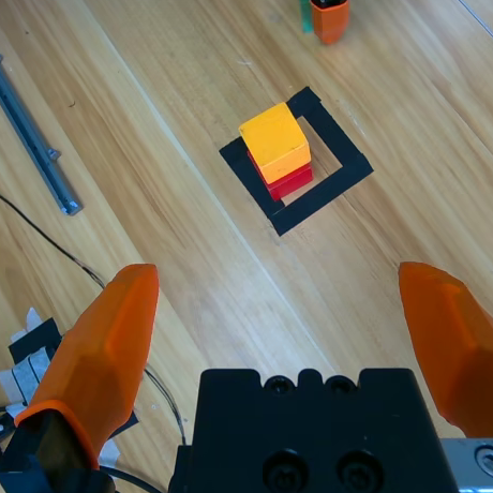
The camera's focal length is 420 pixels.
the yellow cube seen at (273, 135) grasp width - 4.0 cm
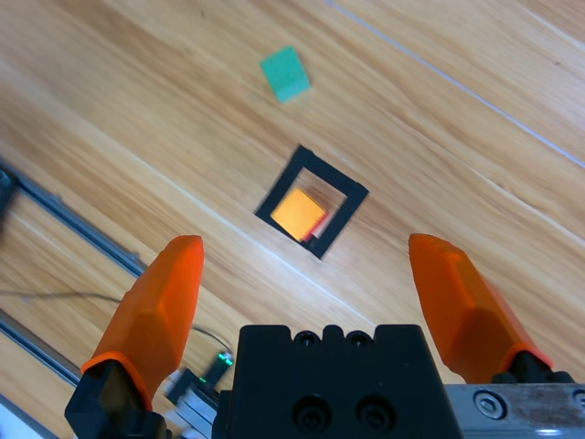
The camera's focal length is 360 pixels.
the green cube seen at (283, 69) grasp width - 3.9 cm
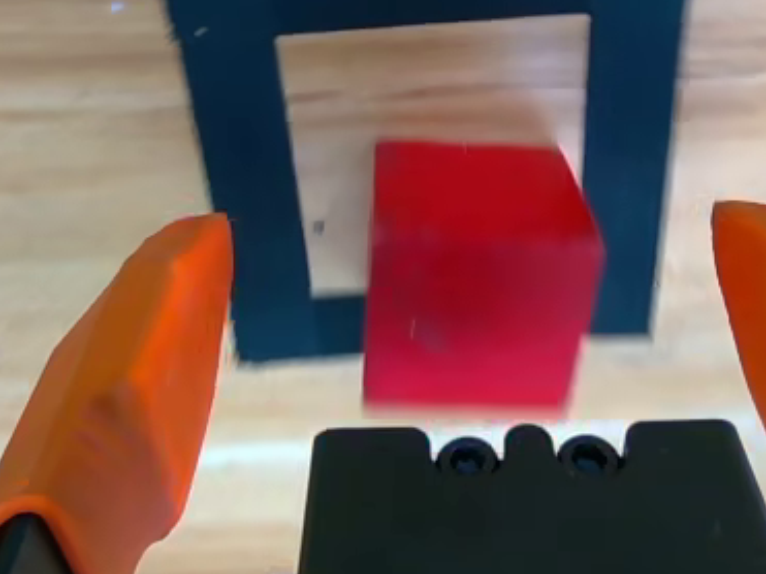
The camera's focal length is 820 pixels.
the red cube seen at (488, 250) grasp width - 4.0 cm
